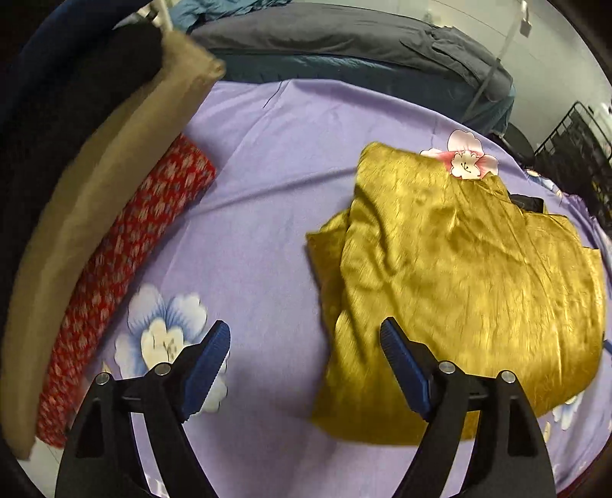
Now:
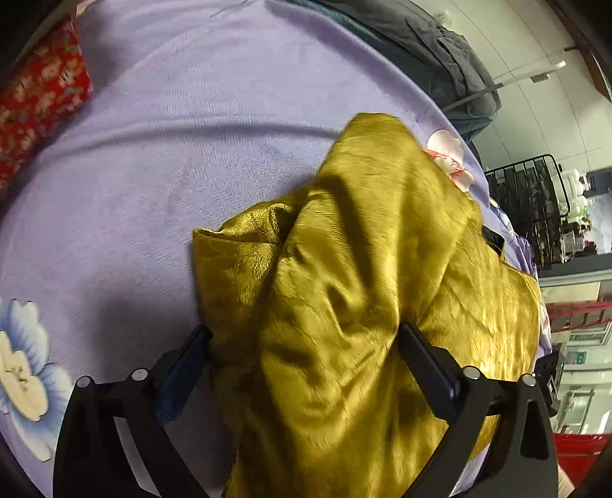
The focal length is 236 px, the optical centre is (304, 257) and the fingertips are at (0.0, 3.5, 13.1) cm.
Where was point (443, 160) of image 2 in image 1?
[462, 154]
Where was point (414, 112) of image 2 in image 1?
[430, 127]
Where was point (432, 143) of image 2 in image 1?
[451, 144]
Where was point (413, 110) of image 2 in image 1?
[428, 126]
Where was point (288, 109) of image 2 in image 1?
[340, 160]
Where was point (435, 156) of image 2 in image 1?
[453, 154]
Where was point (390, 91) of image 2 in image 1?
[407, 119]
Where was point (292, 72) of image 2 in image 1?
[334, 133]
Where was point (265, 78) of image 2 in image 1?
[318, 144]
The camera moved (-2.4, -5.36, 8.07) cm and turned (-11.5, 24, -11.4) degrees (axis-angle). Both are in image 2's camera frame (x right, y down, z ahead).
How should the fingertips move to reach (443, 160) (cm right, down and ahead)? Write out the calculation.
Same point in image 1: (462, 154)
Lens distortion: too large to triangulate
Depth ~ 22.6 cm
Right of the camera ~ 16.4 cm
Down from the camera ~ -11.4 cm
Offset = (right, down, depth) - fingertips = (16.4, -11.4, 22.6) - (0.0, 3.5, 13.1) = (16.4, -14.9, 9.5) cm
Between the fingers? no
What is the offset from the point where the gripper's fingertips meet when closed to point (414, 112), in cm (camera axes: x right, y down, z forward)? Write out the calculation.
Same point in image 1: (430, 127)
Lens distortion: too large to triangulate
Depth ~ 22.2 cm
Right of the camera ~ 13.3 cm
Down from the camera ~ -17.4 cm
Offset = (right, down, depth) - fingertips = (13.3, -17.4, 22.2) - (0.0, 3.5, 13.1) = (13.3, -20.9, 9.1) cm
Between the fingers? no
